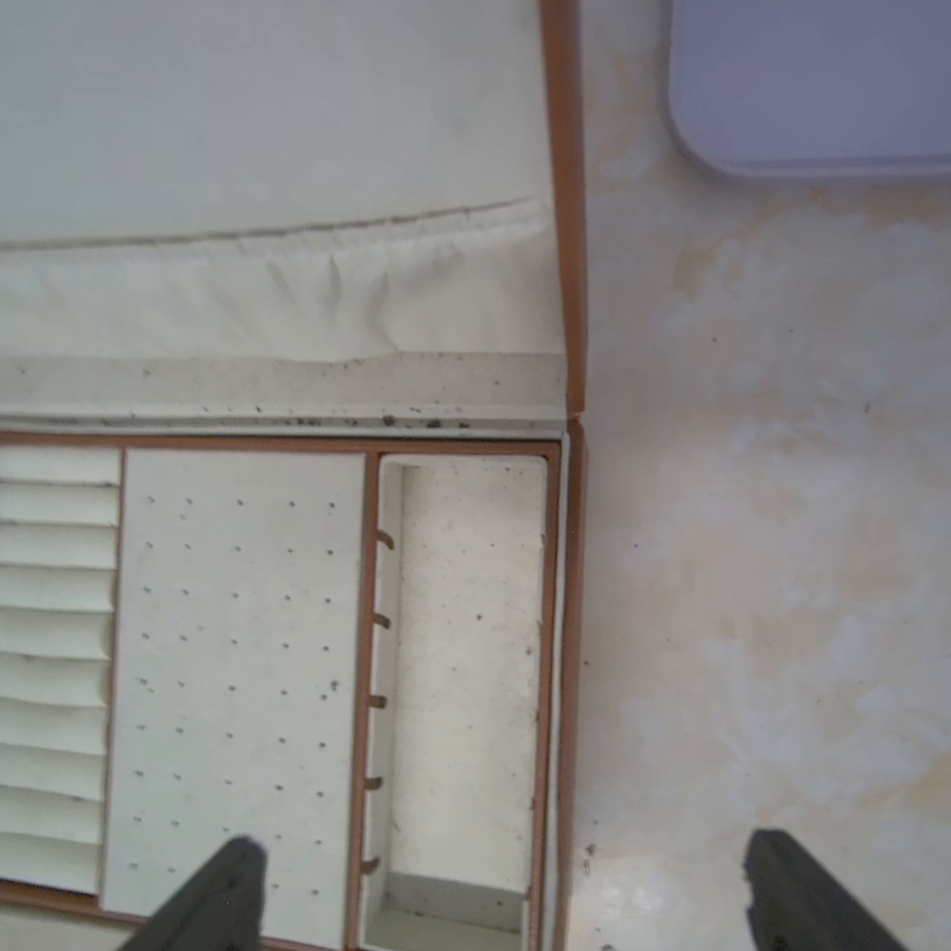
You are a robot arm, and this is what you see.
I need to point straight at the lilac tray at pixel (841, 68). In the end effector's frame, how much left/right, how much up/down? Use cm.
12.4 cm to the right / 13.1 cm up
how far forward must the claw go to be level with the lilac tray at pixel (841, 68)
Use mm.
200 mm
